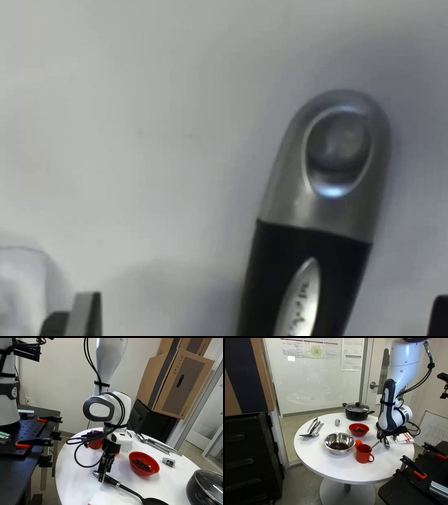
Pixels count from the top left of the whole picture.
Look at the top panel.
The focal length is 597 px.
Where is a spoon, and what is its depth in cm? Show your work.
Pixel: (316, 254)
Edge pixels: (249, 262), (359, 287)
Apparent span = √((359 - 249)² + (287 - 262)²) = 113 px
Actual span ≈ 3.0 cm
Distance from the camera = focal length × actual span / apparent span = 597 × 3.0 / 113 = 15.8 cm
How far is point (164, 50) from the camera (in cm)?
15.5
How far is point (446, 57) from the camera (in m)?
0.141
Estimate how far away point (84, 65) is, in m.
0.162
